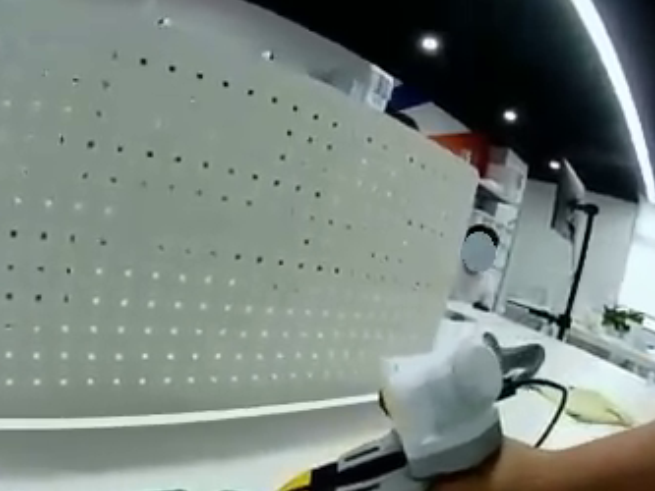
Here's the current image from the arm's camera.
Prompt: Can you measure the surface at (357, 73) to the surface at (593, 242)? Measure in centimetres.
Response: 418 centimeters

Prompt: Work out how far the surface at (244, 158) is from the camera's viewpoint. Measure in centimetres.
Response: 37 centimeters

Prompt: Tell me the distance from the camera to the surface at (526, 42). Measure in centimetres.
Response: 290 centimeters

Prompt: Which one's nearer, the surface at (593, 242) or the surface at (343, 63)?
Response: The surface at (343, 63)

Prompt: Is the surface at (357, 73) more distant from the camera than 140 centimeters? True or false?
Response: True

